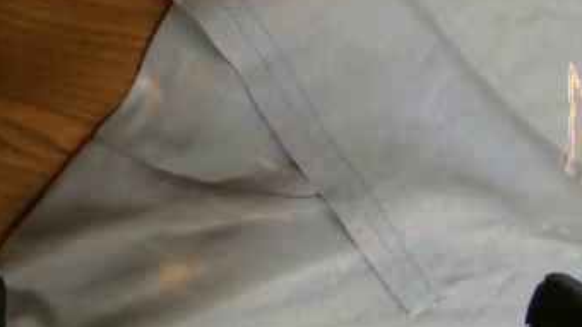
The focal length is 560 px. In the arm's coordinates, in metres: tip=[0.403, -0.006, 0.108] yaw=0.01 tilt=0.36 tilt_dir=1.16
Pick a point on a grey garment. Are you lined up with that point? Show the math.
Grey garment: pixel (206, 281)
Spot straight below the gripper: (222, 148)
Error right in the picture ≈ -0.007 m
Error up in the picture ≈ -0.052 m
Picture right, in the arm's axes = (cos(yaw), sin(yaw)) = (cos(0.01), sin(0.01)) = (1.000, 0.010)
Picture up, in the arm's axes = (-sin(yaw), cos(yaw)) = (-0.010, 1.000)
Move = error right · picture right + error up · picture up = -0.007 · (1.000, 0.010) + (-0.052) · (-0.010, 1.000) = (-0.006, -0.052) m
Target = tip + move = (0.403, -0.006) + (-0.006, -0.052) = (0.397, -0.058) m
Distance to move = √((-0.006)² + (-0.052)²) = 0.052 m
Lined up (within 0.02 m)? 0.052 ≥ 0.02, so no
